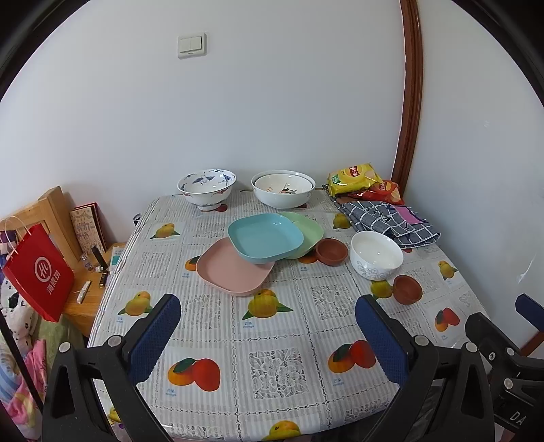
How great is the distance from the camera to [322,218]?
57.6cm

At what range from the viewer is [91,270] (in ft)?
1.938

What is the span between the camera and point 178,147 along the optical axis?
2.014ft

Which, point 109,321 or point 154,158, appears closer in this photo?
point 109,321

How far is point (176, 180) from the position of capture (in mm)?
675

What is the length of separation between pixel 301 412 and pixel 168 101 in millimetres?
828

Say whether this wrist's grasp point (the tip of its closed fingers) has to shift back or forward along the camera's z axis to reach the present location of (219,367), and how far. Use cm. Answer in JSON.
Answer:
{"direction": "forward", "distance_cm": 13.1}

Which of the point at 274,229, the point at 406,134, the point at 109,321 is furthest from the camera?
the point at 406,134

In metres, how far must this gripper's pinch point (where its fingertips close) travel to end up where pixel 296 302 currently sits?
0.254

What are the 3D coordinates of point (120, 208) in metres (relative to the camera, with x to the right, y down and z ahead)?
(-0.599, -0.113, 0.690)

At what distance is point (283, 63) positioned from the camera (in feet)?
1.628

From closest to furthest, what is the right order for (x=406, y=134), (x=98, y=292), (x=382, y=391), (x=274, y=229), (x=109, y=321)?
(x=382, y=391) < (x=109, y=321) < (x=274, y=229) < (x=98, y=292) < (x=406, y=134)

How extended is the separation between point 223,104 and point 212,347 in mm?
653

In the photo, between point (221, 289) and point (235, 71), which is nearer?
point (221, 289)

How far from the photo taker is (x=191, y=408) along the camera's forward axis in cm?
20.3

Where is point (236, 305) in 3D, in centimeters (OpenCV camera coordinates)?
(-5.7, 12.2, 35.6)

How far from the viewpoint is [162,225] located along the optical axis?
1.777 feet

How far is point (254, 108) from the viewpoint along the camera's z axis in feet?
1.909

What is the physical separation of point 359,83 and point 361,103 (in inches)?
3.15

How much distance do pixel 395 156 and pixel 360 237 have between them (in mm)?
566

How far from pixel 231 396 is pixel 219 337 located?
0.102 m

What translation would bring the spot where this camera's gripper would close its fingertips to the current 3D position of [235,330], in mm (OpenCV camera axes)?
(-53, 118, 183)

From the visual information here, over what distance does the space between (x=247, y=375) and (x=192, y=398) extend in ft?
0.294

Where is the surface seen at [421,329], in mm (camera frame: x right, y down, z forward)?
(294, 178, 294)

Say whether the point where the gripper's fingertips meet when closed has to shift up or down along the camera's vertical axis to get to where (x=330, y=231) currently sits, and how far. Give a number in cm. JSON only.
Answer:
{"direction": "up", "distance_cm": 4.8}

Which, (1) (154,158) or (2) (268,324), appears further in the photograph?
(1) (154,158)

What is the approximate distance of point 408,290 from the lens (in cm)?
35.9
